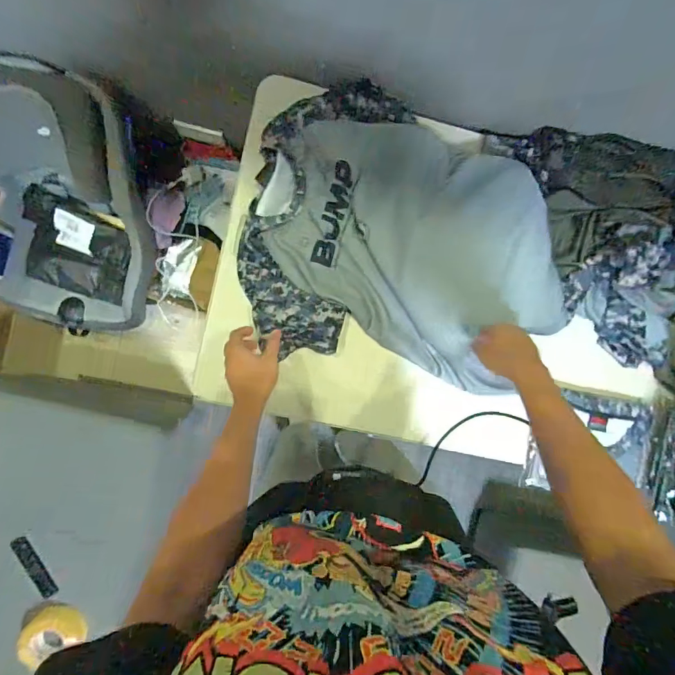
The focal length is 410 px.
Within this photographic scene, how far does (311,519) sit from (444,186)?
0.569 meters

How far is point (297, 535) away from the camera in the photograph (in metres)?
0.403

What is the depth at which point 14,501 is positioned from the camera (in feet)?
3.993

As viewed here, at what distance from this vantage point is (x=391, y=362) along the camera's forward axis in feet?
2.478

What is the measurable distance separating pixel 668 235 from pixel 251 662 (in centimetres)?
88.5

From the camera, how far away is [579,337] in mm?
827

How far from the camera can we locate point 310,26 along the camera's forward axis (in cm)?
104.9

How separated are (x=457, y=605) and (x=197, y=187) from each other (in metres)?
1.152

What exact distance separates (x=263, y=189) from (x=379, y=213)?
206 millimetres

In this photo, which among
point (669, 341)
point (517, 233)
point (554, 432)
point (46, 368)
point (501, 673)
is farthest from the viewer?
point (46, 368)

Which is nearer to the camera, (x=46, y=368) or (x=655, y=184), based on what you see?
(x=655, y=184)

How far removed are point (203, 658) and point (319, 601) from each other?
3.37 inches

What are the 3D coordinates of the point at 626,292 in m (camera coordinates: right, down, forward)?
(0.521, -0.081, 0.743)

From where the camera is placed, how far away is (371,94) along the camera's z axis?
2.349 feet

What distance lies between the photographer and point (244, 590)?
320 millimetres

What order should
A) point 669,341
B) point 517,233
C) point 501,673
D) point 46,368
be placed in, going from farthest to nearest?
1. point 46,368
2. point 669,341
3. point 517,233
4. point 501,673

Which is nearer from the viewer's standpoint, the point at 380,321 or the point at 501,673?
the point at 501,673

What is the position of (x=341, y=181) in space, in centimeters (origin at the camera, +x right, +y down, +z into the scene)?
(0.7, -27.6, 72.9)

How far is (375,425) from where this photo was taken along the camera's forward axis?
0.765 meters

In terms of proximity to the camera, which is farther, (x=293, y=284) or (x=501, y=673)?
(x=293, y=284)

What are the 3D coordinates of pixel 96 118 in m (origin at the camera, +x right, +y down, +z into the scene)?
(-0.541, -0.493, 0.925)

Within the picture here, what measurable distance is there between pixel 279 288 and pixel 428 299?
26.4cm

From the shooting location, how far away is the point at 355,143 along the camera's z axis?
2.350 feet
